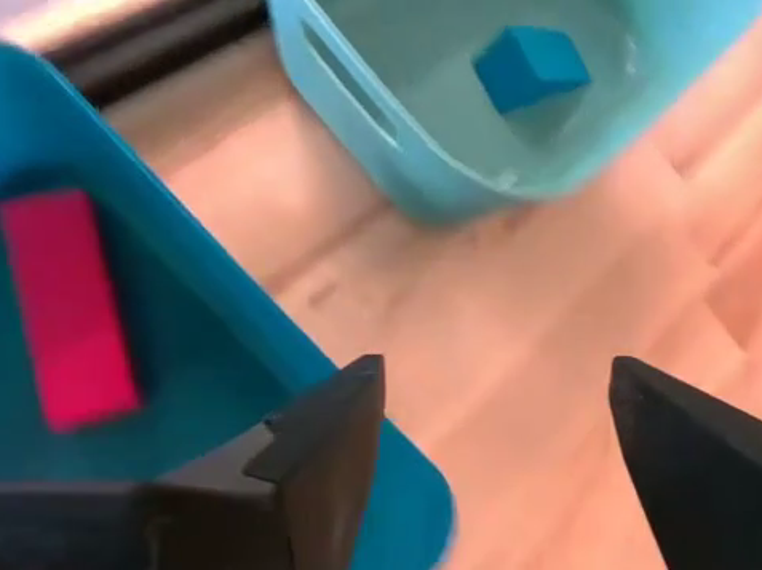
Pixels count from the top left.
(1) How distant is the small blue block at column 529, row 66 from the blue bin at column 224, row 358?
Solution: 18.1 cm
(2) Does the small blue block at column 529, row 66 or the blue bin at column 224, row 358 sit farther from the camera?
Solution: the small blue block
